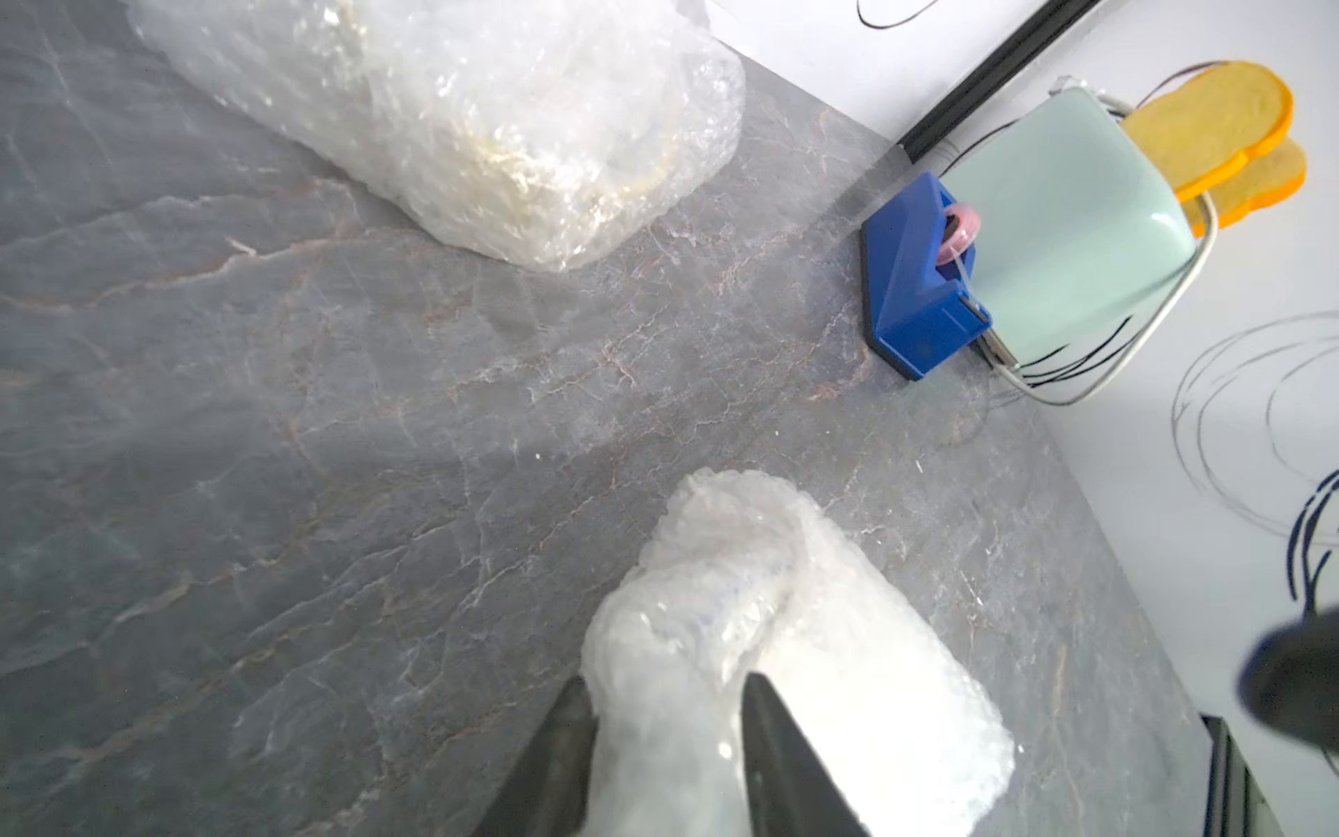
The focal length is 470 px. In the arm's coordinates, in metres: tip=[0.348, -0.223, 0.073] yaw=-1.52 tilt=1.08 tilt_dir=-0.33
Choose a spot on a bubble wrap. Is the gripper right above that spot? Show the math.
Bubble wrap: at (537, 120)
Where the gripper would land: (543, 687)
Error right in the image: about -0.047 m
Error up in the image: about 0.127 m
Image right, in the arm's axes = (cos(yaw), sin(yaw)) = (cos(-1.52), sin(-1.52)) = (0.051, -0.999)
Image up, in the arm's axes = (-sin(yaw), cos(yaw)) = (0.999, 0.051)
Move = error right * image right + error up * image up = -0.047 * (0.051, -0.999) + 0.127 * (0.999, 0.051) = (0.124, 0.053) m
Goal = tip + move = (0.348, -0.223) + (0.124, 0.053) = (0.472, -0.170) m
Length of the move = sqrt(0.124^2 + 0.053^2) = 0.135 m
Lined up (within 0.02 m)? 0.135 >= 0.02, so no
